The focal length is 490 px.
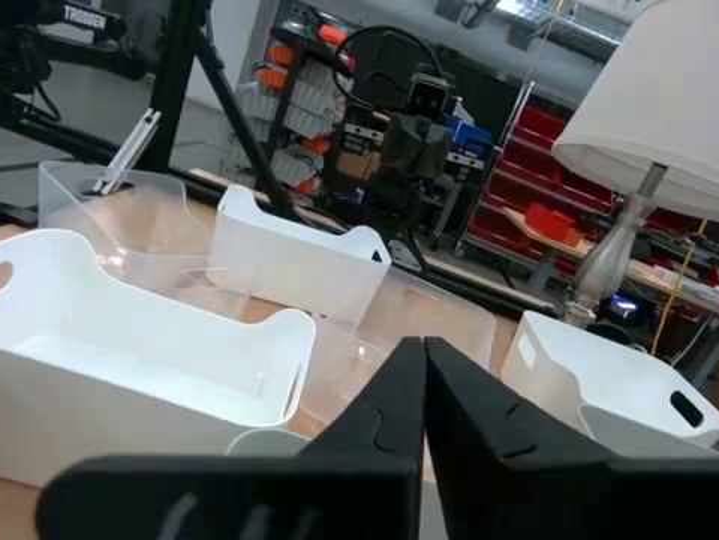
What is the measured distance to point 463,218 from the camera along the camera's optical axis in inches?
169.94

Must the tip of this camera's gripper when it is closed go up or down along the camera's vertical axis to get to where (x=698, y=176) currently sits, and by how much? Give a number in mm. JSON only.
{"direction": "up", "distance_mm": 117}

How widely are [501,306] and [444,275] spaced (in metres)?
0.10

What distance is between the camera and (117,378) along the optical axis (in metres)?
0.34

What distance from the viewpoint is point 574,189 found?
13.177ft

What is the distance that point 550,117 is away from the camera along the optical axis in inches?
159.67

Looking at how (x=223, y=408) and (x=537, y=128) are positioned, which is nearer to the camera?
(x=223, y=408)

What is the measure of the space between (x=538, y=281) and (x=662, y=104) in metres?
2.44

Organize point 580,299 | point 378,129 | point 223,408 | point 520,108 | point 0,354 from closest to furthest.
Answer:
point 0,354
point 223,408
point 378,129
point 580,299
point 520,108

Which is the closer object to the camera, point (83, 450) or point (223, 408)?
point (83, 450)

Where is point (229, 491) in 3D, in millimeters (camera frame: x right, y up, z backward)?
(-9, -16, -36)

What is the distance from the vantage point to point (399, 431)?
64 millimetres

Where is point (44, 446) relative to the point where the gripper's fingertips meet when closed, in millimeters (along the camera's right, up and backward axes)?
(-165, -65, -126)

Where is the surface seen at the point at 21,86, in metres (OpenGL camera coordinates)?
(-0.498, 0.271, -0.725)

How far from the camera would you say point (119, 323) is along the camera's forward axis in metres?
0.35

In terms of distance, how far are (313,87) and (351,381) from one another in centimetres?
238.8

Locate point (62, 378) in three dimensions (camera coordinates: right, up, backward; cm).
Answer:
(-13.2, -4.8, -21.8)

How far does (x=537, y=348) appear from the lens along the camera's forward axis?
1.549 ft

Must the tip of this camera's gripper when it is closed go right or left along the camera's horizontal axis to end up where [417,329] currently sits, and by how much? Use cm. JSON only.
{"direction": "right", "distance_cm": 5.9}

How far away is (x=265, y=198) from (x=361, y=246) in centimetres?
25.4

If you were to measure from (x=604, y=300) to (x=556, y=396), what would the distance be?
0.877ft

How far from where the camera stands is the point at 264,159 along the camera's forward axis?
2.335 ft

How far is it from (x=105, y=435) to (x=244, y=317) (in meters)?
0.25

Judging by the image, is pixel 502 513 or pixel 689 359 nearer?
pixel 502 513

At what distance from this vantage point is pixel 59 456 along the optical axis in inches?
9.34

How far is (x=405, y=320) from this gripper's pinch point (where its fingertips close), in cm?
51.1

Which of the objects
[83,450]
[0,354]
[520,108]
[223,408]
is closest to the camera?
[0,354]
